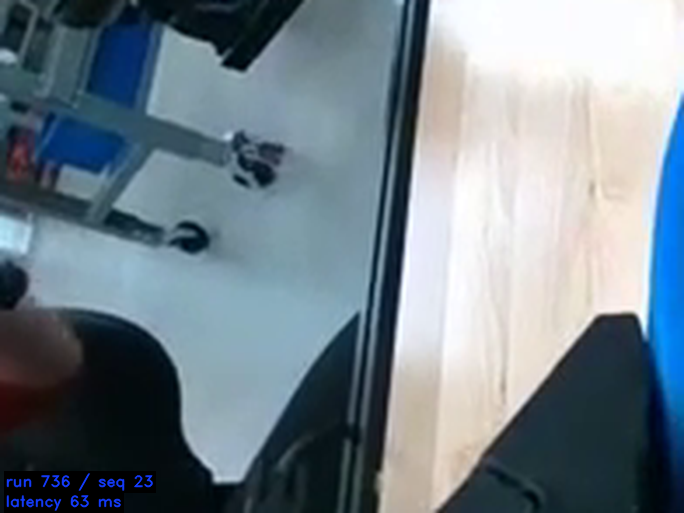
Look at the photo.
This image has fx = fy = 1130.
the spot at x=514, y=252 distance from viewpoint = 41.4 cm
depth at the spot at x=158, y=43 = 374.5 cm
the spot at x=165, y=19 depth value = 82.6 cm
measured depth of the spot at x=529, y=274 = 39.9 cm
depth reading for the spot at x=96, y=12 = 80.8 cm
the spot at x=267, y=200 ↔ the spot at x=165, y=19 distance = 280.5 cm
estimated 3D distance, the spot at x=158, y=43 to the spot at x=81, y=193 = 56.3 cm
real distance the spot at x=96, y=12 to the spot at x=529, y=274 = 50.2 cm
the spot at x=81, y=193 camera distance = 390.1 cm
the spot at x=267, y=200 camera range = 362.9 cm
